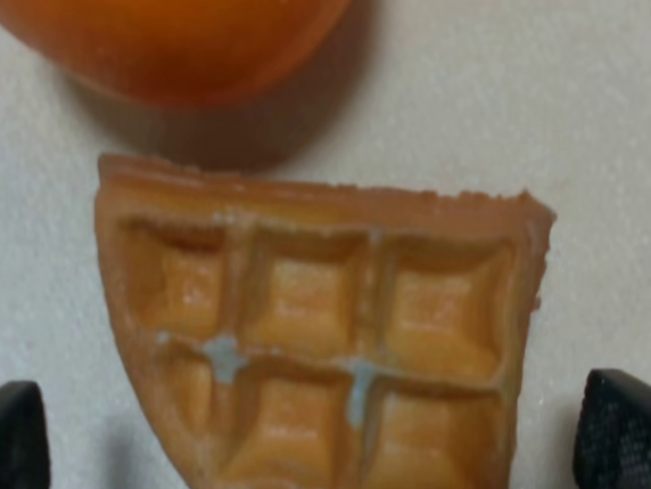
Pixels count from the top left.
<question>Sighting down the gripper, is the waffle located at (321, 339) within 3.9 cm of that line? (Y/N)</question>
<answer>Y</answer>
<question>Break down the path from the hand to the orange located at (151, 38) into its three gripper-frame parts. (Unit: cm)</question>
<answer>left 2.2 cm, then up 6.3 cm, then forward 0.8 cm</answer>
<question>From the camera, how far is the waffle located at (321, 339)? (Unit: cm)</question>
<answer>approximately 11.4 cm</answer>
